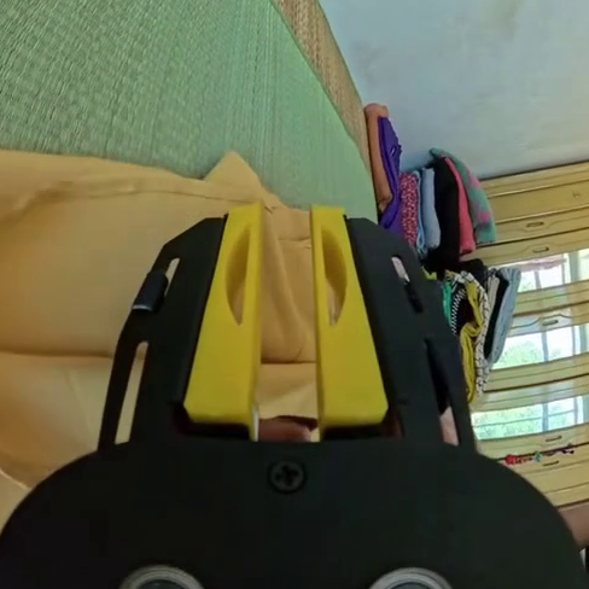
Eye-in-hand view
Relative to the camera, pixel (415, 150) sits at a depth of 1.69 m.
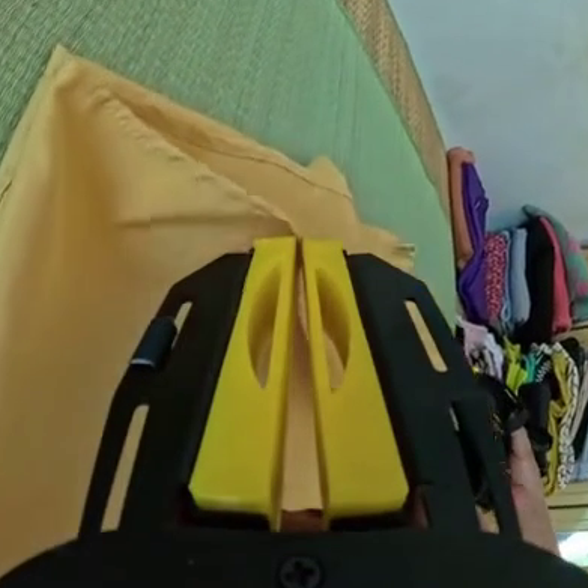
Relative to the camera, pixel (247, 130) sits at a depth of 0.35 m.
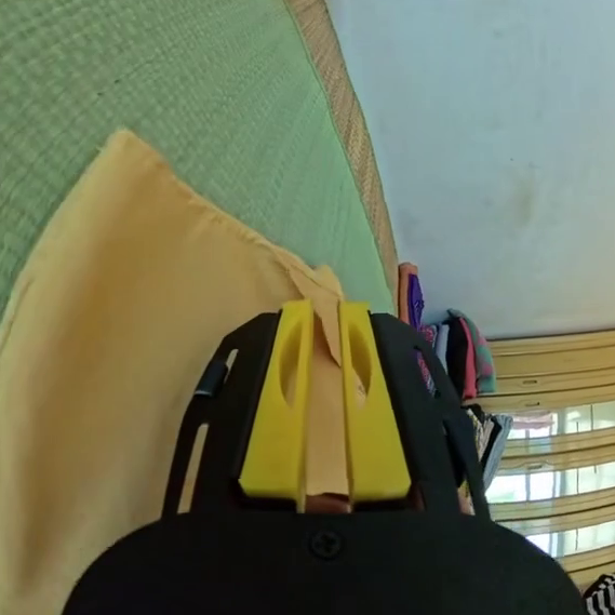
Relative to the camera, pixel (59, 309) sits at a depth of 0.11 m.
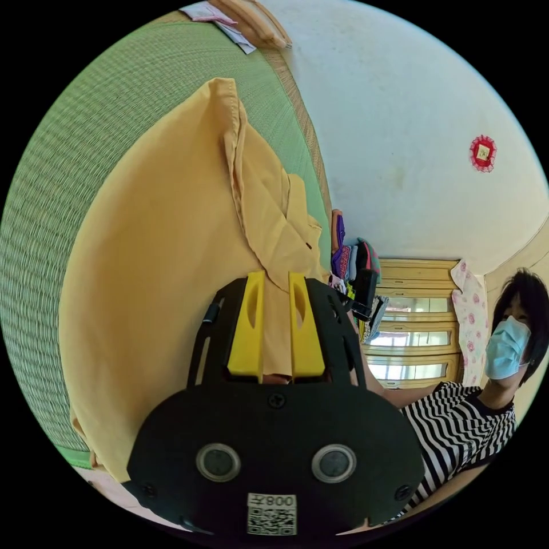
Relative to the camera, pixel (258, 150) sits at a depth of 0.21 m.
